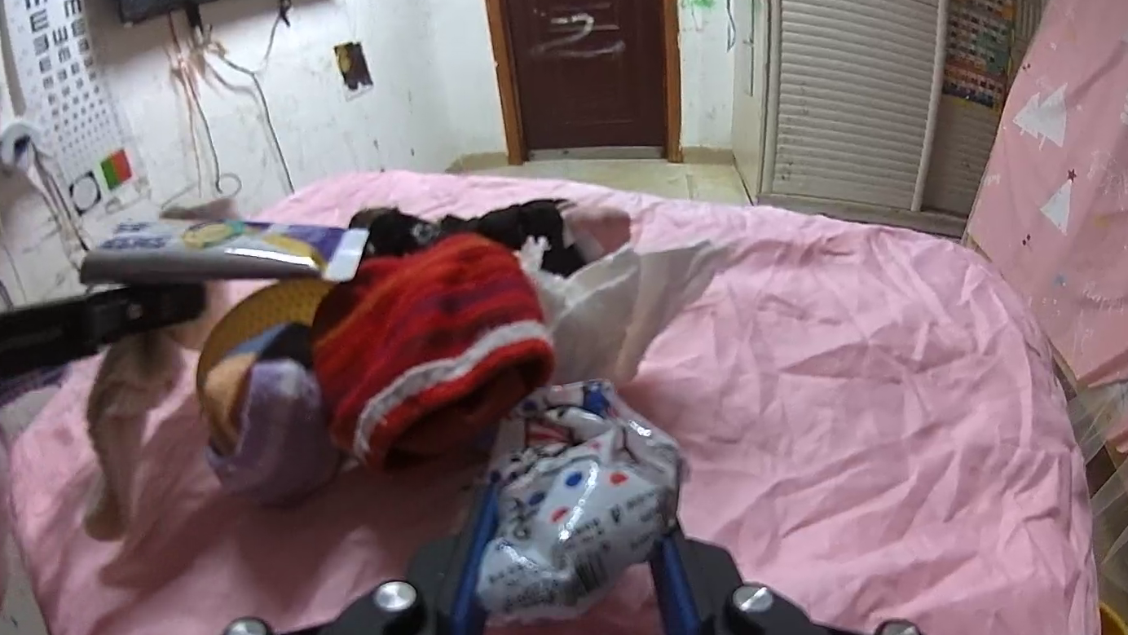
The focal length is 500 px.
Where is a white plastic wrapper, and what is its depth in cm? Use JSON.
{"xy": [588, 477], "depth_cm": 9.9}
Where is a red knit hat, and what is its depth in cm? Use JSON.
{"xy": [429, 345], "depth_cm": 13.0}
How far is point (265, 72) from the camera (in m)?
1.01
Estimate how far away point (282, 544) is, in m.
0.14
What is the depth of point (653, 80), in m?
2.11
